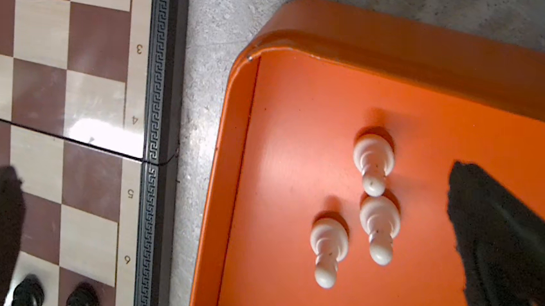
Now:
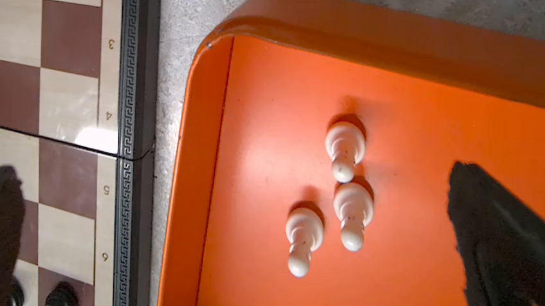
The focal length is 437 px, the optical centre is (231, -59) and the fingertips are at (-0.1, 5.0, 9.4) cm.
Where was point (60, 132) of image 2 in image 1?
[85, 134]
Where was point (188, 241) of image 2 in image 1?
[214, 247]
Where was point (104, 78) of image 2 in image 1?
[131, 82]
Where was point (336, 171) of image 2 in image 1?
[367, 185]
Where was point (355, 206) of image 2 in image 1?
[383, 218]
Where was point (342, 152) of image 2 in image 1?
[372, 166]
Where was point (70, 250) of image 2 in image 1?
[92, 251]
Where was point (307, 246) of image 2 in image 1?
[333, 257]
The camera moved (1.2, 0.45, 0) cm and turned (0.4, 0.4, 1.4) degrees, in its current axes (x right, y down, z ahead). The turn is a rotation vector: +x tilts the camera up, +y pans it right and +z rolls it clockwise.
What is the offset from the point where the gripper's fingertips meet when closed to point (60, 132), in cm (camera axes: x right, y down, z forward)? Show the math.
In image 1: (85, 134)
Lens distortion: small
Without the rotation = (85, 134) rotated by (-0.4, -0.4, -1.4) degrees = (86, 142)
Disparity in x = 86 − 60 = 26 px
Pixels from centre = 86 − 231 = -145 px
Depth = (focal length × move right − pixels from centre × move ahead) / disparity = (437 × 1.2 − (-145) × 0) / 26 = (524.4 − 0) / 26 = 524.4 / 26 = 20.2 cm
Right of the camera ≈ -8.0 cm
Down from the camera ≈ 8.3 cm
From the fingertips = (right, down, depth) − fingertips = (-8.0, 8.3, 20.2) − (-0.1, 5.0, 9.4) = (-7.9, 3.3, 10.8) cm
Is that point where the fingertips would close? no
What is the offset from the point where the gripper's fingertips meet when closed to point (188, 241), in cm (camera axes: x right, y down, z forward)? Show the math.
In image 1: (214, 247)
Lens distortion: small
Without the rotation = (214, 247) rotated by (-0.4, -0.4, -1.4) degrees = (218, 252)
Disparity in x = 218 − 188 = 30 px
Pixels from centre = 218 − 231 = -13 px
Depth = (focal length × move right − pixels from centre × move ahead) / disparity = (437 × 1.2 − (-13) × 0) / 30 = (524.4 − 0) / 30 = 524.4 / 30 = 17.5 cm
Right of the camera ≈ -1.8 cm
Down from the camera ≈ 11.3 cm
From the fingertips = (right, down, depth) − fingertips = (-1.8, 11.3, 17.5) − (-0.1, 5.0, 9.4) = (-1.7, 6.3, 8.1) cm
Is that point where the fingertips would close? no
